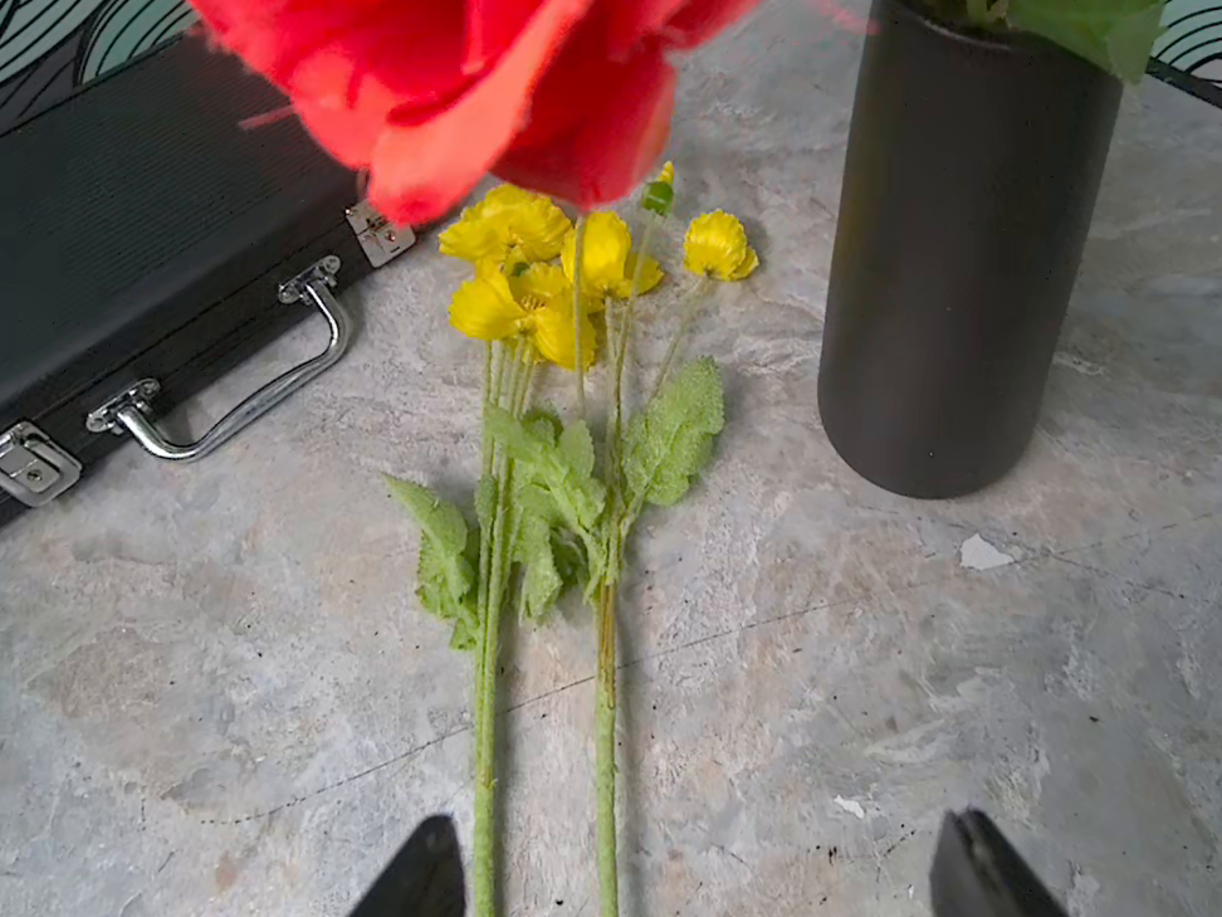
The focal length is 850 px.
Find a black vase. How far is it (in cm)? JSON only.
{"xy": [983, 117], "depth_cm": 23.9}
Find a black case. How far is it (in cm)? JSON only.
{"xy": [96, 253], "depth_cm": 42.5}
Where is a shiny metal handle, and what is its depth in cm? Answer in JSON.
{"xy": [121, 415], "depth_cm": 41.4}
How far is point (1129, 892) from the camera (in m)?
0.30
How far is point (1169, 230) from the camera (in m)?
0.46
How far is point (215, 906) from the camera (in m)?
0.32
